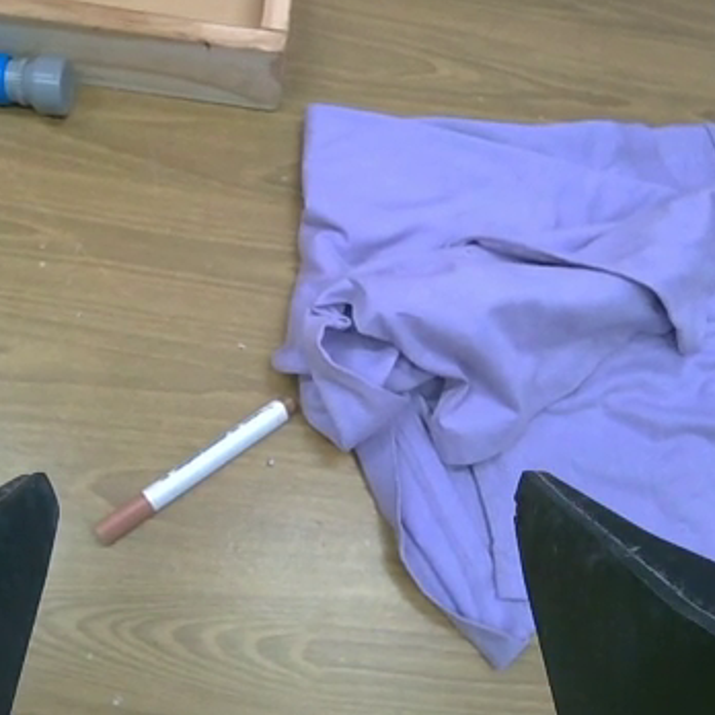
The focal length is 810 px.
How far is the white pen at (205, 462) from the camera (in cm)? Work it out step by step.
Actual span ≈ 12.3 cm
Edges: (99, 537), (294, 400)
Span in pixels = √((294 − 99)² + (537 − 400)²) = 238 px
Distance = focal length × actual span ÷ span in pixels = 810 × 12.3 ÷ 238 = 41.9 cm
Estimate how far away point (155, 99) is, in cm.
49.8
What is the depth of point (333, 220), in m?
0.456
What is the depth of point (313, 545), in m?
0.423
